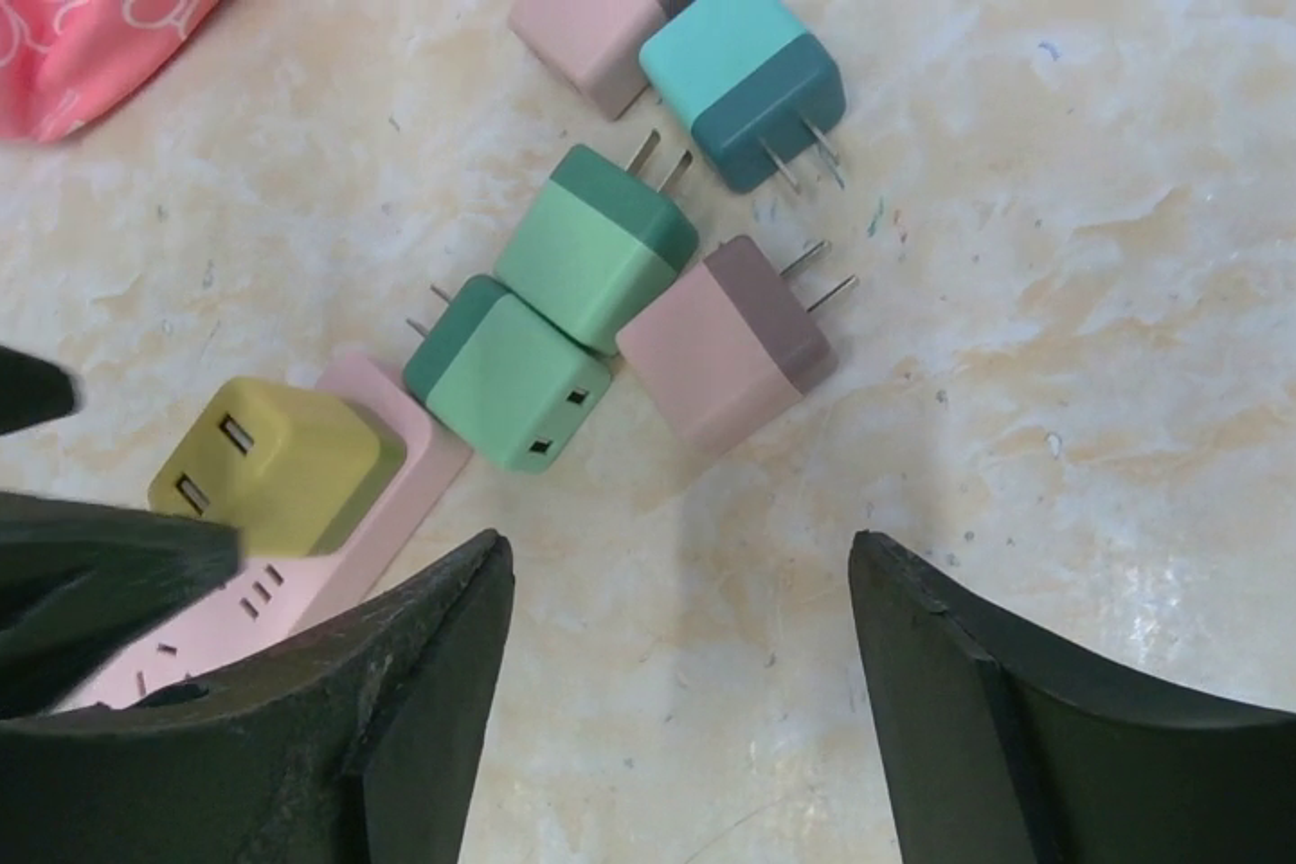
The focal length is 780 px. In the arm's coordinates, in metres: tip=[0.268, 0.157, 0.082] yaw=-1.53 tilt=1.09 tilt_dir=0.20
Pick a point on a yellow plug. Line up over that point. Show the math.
Yellow plug: at (283, 463)
Where the gripper would land: (764, 559)
Offset right in the image ≈ -0.097 m
Offset up in the image ≈ 0.020 m
Image right, in the arm's axes = (cos(yaw), sin(yaw)) = (cos(-1.53), sin(-1.53)) = (0.041, -0.999)
Image up, in the arm's axes = (-sin(yaw), cos(yaw)) = (0.999, 0.041)
Move = offset right * image right + offset up * image up = -0.097 * (0.041, -0.999) + 0.020 * (0.999, 0.041) = (0.016, 0.098) m
Target = tip + move = (0.268, 0.157) + (0.016, 0.098) = (0.284, 0.255) m
Distance to move = sqrt(0.016^2 + 0.098^2) = 0.099 m
Lined up before moving (within 0.02 m)? 0.099 >= 0.02, so no
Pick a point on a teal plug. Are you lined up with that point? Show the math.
Teal plug: at (602, 247)
Where the gripper would land: (764, 559)
Offset right in the image ≈ -0.037 m
Offset up in the image ≈ 0.084 m
Image right, in the arm's axes = (cos(yaw), sin(yaw)) = (cos(-1.53), sin(-1.53)) = (0.041, -0.999)
Image up, in the arm's axes = (-sin(yaw), cos(yaw)) = (0.999, 0.041)
Move = offset right * image right + offset up * image up = -0.037 * (0.041, -0.999) + 0.084 * (0.999, 0.041) = (0.082, 0.040) m
Target = tip + move = (0.268, 0.157) + (0.082, 0.040) = (0.350, 0.197) m
Distance to move = sqrt(0.082^2 + 0.040^2) = 0.091 m
Lined up (within 0.02 m)? 0.091 >= 0.02, so no
